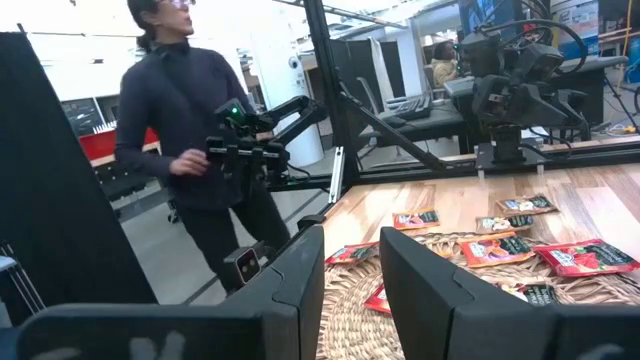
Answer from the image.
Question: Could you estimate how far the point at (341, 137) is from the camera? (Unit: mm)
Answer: Roughly 795mm.

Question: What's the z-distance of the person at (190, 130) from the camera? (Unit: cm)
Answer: Estimated at 108.0cm.

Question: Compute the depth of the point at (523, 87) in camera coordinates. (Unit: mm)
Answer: 478mm.

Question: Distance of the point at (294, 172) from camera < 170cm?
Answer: Yes

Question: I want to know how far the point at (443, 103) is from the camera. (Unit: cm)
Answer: Estimated at 126.0cm.

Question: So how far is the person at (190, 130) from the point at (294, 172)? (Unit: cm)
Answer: That's roughly 39.8cm.

